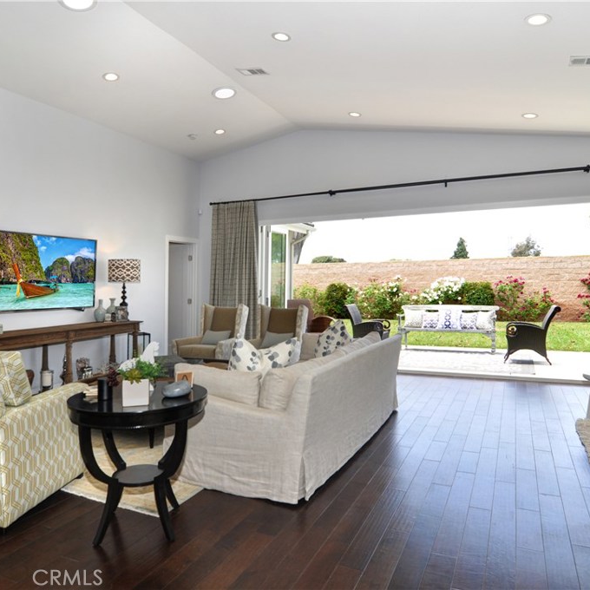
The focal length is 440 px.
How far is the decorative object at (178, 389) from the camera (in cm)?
247.1
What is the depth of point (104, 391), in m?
2.325
